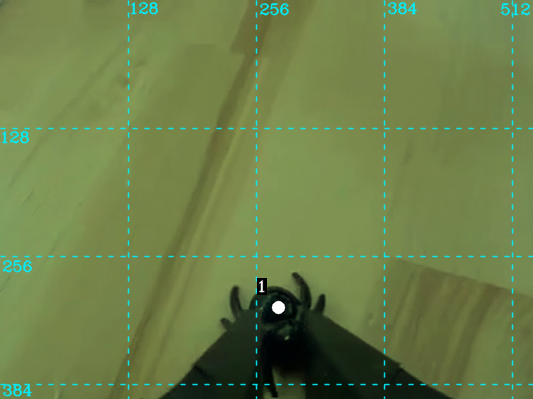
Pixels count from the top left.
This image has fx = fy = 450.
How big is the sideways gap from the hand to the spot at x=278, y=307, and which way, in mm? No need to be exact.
Left 1 mm.
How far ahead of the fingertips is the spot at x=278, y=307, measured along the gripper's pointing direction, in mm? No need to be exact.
9 mm.
